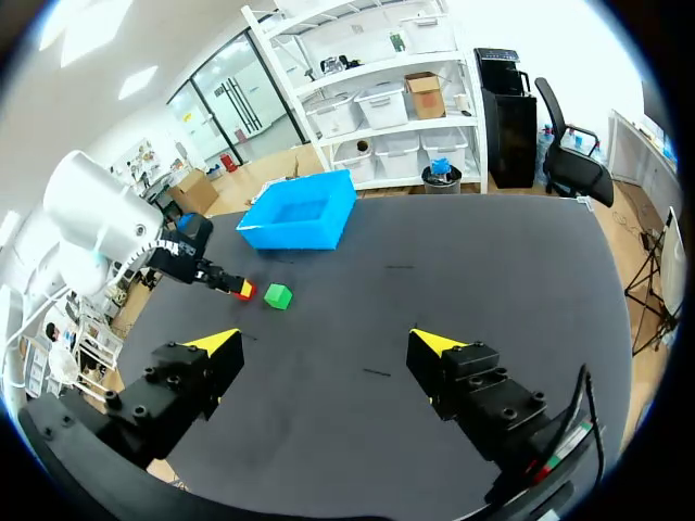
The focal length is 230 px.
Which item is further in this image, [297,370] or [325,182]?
[325,182]

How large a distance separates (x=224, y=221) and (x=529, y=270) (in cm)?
80.5

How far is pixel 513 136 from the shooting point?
0.991 metres

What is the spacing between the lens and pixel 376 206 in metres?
0.458

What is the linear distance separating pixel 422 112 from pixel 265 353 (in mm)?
1385

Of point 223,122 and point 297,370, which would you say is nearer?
point 297,370

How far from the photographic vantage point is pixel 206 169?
390.9 centimetres

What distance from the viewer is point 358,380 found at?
246 mm

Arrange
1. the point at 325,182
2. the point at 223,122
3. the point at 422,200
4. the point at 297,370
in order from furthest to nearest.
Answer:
1. the point at 223,122
2. the point at 325,182
3. the point at 422,200
4. the point at 297,370

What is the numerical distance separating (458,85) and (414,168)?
79.1 centimetres

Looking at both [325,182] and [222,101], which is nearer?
[325,182]

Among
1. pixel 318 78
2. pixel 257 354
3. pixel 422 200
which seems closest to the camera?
pixel 257 354

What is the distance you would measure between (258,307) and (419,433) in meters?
0.325

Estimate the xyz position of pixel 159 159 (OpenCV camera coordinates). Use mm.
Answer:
(-3447, -1858, 3237)

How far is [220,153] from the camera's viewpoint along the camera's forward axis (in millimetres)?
3836

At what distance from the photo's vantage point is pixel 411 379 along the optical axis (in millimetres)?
223

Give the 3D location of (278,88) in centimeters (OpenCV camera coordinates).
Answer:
(-86.2, -252.9, 277.3)

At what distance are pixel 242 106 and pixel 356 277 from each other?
158.64 inches

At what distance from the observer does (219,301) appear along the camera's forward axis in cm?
44.0

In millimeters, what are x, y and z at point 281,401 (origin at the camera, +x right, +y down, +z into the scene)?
(-71, 198, 256)

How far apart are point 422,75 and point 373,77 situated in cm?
43.2

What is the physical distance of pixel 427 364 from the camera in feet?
0.279

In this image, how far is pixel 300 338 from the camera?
318 millimetres
